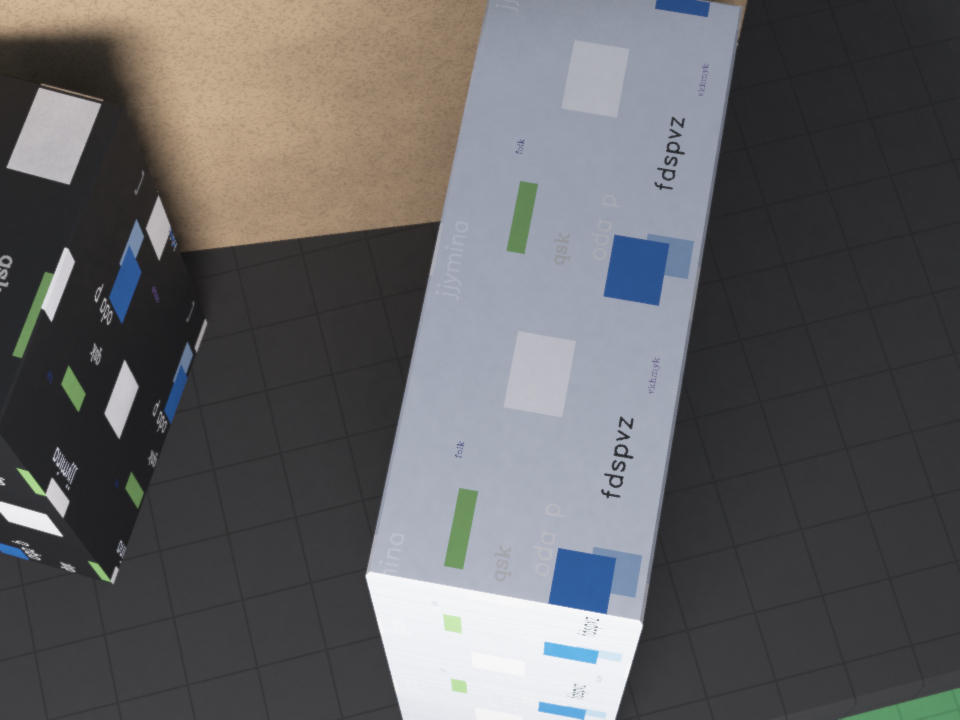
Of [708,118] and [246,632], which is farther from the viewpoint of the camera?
[246,632]

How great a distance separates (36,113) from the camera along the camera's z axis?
0.559 meters

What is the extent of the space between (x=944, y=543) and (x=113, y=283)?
292mm

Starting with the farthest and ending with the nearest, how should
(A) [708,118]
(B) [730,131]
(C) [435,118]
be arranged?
(B) [730,131] → (C) [435,118] → (A) [708,118]

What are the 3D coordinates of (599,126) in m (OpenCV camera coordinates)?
(0.030, -0.058, 0.510)

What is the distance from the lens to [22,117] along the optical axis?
1.831 ft

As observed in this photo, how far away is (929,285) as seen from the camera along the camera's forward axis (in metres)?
0.720

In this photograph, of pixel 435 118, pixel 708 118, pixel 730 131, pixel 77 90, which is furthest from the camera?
pixel 730 131

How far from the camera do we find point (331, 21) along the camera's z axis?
589 millimetres

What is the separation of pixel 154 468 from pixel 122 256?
12.3 cm

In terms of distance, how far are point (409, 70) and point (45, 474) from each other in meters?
0.164

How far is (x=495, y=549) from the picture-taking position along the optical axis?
47.3cm

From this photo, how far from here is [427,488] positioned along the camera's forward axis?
0.478m

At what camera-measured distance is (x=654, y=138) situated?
0.509 m

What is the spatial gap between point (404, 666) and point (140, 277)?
14.7 cm

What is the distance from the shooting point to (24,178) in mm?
552

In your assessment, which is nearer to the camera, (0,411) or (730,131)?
(0,411)

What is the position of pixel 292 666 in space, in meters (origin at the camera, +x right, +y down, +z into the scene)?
(-0.062, 0.101, 0.676)

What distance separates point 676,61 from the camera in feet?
1.693

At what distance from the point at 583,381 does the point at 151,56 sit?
186 mm

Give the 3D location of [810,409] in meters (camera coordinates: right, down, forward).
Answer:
(0.114, 0.017, 0.705)

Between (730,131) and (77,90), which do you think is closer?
(77,90)

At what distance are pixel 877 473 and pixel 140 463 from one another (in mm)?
249
